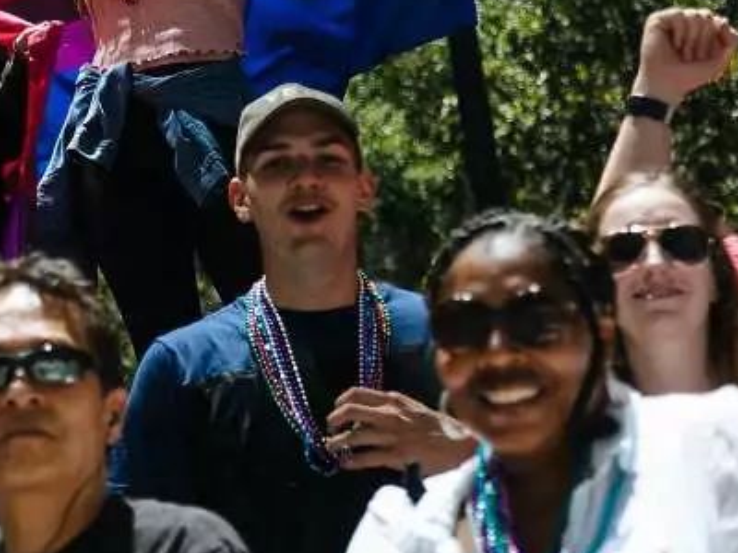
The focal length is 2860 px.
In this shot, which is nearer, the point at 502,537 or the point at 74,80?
the point at 502,537

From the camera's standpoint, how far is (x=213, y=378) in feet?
18.1

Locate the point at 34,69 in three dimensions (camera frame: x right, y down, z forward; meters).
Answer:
(-0.89, -0.55, 7.57)

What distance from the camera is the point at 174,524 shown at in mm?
4147

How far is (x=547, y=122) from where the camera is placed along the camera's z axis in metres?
30.8

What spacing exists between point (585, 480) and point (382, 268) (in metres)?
28.4

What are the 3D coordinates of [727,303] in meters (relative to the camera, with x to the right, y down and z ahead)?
(0.62, 0.05, 4.96)

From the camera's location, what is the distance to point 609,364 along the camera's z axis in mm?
4074

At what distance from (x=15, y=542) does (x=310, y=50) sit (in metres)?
4.14

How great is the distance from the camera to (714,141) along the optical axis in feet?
95.9

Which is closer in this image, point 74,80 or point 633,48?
point 74,80

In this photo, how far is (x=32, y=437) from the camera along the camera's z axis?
13.8 feet

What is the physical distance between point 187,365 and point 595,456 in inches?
70.4

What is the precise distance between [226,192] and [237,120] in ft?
0.65

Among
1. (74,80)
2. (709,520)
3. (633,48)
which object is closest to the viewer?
(709,520)

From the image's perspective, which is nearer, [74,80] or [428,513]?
[428,513]

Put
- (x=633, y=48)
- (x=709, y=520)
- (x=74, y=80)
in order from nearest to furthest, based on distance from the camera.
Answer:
(x=709, y=520)
(x=74, y=80)
(x=633, y=48)

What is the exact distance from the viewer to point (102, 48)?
7482mm

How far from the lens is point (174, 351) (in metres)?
5.56

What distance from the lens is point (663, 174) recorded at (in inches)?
204

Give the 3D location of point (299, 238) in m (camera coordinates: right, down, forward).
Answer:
(-0.14, -0.07, 5.65)

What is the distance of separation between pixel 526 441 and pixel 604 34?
2748 centimetres

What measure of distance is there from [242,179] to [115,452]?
653 mm
